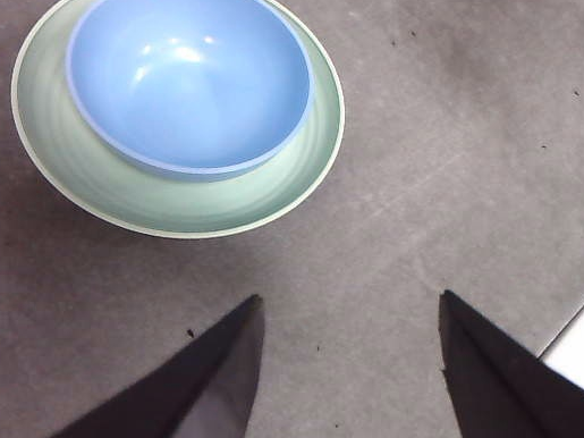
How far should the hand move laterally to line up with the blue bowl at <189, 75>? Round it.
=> 11 centimetres left
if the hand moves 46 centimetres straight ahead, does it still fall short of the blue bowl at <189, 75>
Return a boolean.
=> False
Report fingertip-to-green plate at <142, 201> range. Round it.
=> 22 centimetres
